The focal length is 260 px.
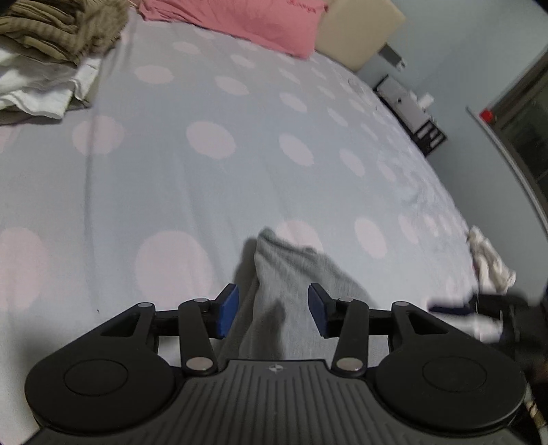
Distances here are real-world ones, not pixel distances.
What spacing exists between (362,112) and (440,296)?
0.657 m

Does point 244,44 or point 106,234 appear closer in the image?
point 106,234

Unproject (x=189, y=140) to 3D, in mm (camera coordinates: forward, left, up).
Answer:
(292, 110, 108)

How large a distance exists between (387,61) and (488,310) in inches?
68.38

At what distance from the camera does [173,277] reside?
0.645 feet

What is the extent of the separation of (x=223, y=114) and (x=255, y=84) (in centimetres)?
17.9

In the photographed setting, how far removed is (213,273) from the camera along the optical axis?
0.219 meters

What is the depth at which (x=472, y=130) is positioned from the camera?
1302mm

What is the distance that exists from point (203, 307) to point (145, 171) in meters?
0.193

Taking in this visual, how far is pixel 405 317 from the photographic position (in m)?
0.082

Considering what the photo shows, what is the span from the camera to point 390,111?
1.459 metres

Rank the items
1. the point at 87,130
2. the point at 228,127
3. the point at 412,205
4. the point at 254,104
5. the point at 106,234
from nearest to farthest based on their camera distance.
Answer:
the point at 106,234 → the point at 87,130 → the point at 228,127 → the point at 254,104 → the point at 412,205

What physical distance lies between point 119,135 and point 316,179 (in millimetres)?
286

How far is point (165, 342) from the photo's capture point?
0.528 feet

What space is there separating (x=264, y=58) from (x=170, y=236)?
65.4 cm

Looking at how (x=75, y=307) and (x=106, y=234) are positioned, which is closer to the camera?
(x=75, y=307)

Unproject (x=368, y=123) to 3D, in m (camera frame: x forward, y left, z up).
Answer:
(0.748, -0.299, 0.342)

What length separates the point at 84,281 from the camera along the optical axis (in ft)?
0.498

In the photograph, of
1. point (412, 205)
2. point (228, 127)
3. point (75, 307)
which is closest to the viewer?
point (75, 307)

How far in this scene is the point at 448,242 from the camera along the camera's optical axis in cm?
58.9

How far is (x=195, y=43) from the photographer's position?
475mm

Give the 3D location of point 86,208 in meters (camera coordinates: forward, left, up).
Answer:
(0.180, 0.170, 0.017)
